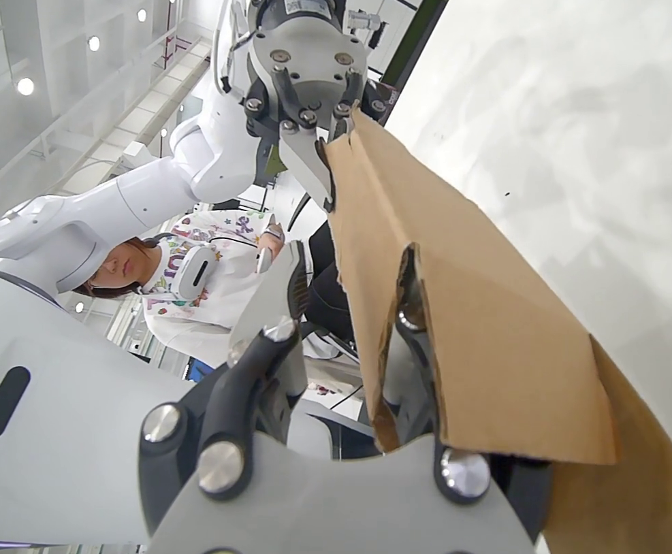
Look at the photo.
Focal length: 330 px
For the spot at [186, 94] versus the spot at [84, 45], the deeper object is the spot at [186, 94].
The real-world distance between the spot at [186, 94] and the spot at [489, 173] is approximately 6.446 m.
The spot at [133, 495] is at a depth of 0.398 m.
